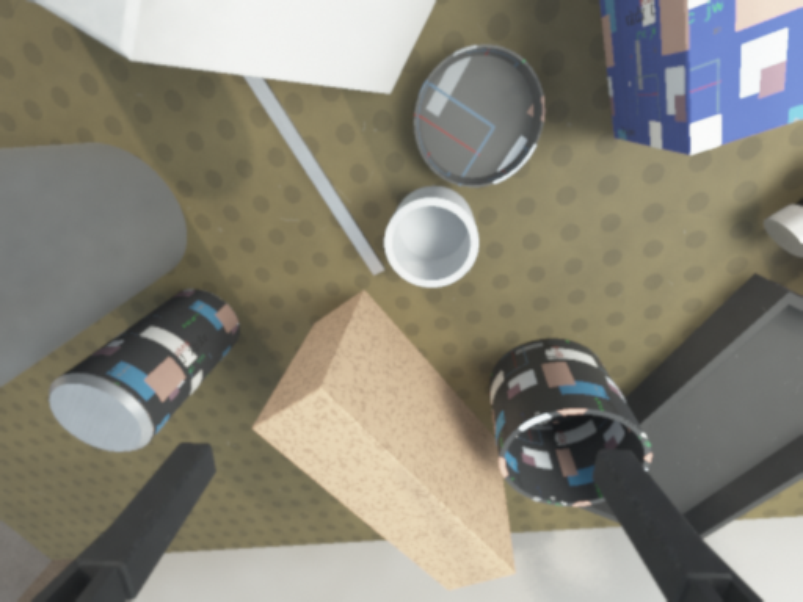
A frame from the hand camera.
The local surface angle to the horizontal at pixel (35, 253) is 88°.
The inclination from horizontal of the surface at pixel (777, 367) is 0°.
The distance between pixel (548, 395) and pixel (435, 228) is 14.2 cm.
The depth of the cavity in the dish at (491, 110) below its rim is 1.3 cm.
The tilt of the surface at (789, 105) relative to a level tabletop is 0°.
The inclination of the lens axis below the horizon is 61°.
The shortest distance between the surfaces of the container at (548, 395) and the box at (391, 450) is 2.3 cm.
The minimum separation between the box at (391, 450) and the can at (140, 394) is 6.9 cm.
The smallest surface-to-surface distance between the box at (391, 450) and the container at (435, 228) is 4.8 cm.
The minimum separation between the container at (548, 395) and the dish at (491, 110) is 13.9 cm.
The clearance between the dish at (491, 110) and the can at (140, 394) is 20.9 cm.
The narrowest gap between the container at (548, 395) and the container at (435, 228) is 9.7 cm.
